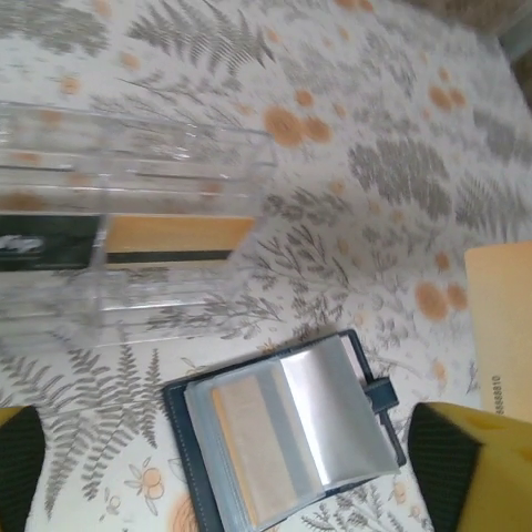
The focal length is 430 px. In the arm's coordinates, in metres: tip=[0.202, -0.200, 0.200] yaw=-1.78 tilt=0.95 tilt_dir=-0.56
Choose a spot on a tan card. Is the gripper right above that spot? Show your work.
Tan card: pixel (241, 443)
Going straight down, the gripper lands at: (83, 446)
Error right in the image ≈ 0.096 m
Error up in the image ≈ 0.002 m
Image right, in the arm's axes = (cos(yaw), sin(yaw)) = (cos(-1.78), sin(-1.78)) = (-0.208, -0.978)
Image up, in the arm's axes = (-sin(yaw), cos(yaw)) = (0.978, -0.208)
Move = error right * image right + error up * image up = 0.096 * (-0.208, -0.978) + 0.002 * (0.978, -0.208) = (-0.018, -0.094) m
Goal = tip + move = (0.202, -0.200) + (-0.018, -0.094) = (0.184, -0.294) m
Length of the move = sqrt((-0.018)^2 + (-0.094)^2) = 0.096 m
Lined up (within 0.02 m)? 0.096 >= 0.02, so no
